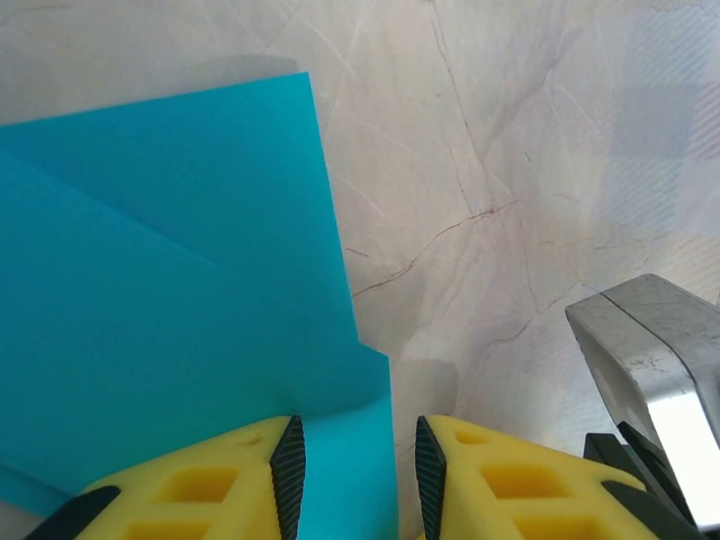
**Question:** How far am I from the layered teal paper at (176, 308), measured at the fingertips? Use a full sentence.
**Answer:** Measured from the fingertips, the layered teal paper is 4.7 cm away.

